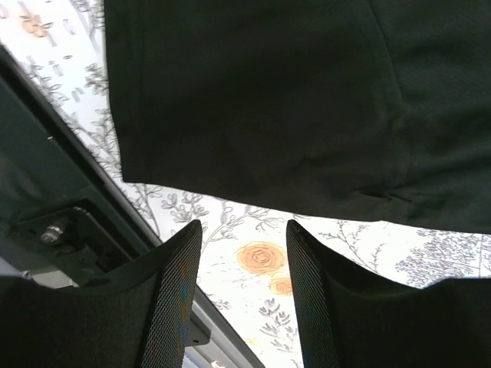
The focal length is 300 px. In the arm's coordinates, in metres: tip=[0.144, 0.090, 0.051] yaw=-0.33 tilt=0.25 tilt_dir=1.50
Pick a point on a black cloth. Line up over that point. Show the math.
Black cloth: pixel (340, 109)
Spot straight below the gripper: (248, 179)
Error right in the image ≈ 0.046 m
Error up in the image ≈ 0.045 m
Image right, in the arm's axes = (cos(yaw), sin(yaw)) = (cos(-0.33), sin(-0.33)) = (0.946, -0.324)
Image up, in the arm's axes = (-sin(yaw), cos(yaw)) = (0.324, 0.946)
Move = error right × image right + error up × image up = 0.046 × (0.946, -0.324) + 0.045 × (0.324, 0.946) = (0.058, 0.028) m
Target = tip + move = (0.144, 0.090) + (0.058, 0.028) = (0.202, 0.118) m
Length of the move = √(0.058² + 0.028²) = 0.064 m
Lined up before the move (within 0.02 m)? 0.064 ≥ 0.02, so no
